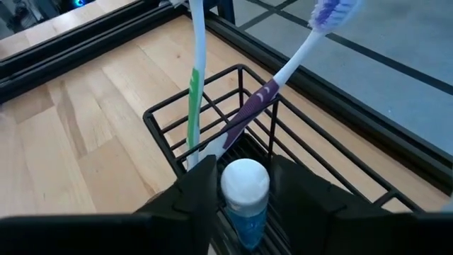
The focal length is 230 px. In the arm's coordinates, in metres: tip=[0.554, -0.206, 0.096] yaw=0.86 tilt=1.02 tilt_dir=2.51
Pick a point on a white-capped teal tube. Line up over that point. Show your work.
White-capped teal tube: pixel (244, 202)
Going straight down, the gripper lands at: (247, 165)
Offset right in the picture ≈ -0.003 m
Offset up in the picture ≈ -0.017 m
Picture right, in the arm's axes = (cos(yaw), sin(yaw)) = (cos(0.86), sin(0.86)) = (0.652, 0.758)
Picture up, in the arm's axes = (-sin(yaw), cos(yaw)) = (-0.758, 0.652)
Move = offset right × picture right + offset up × picture up = -0.003 × (0.652, 0.758) + (-0.017) × (-0.758, 0.652) = (0.011, -0.013) m
Goal = tip + move = (0.554, -0.206) + (0.011, -0.013) = (0.565, -0.219) m
Length of the move = √(0.011² + (-0.013)²) = 0.017 m
Lined up to begin with (within 0.02 m)? 0.017 < 0.02, so yes
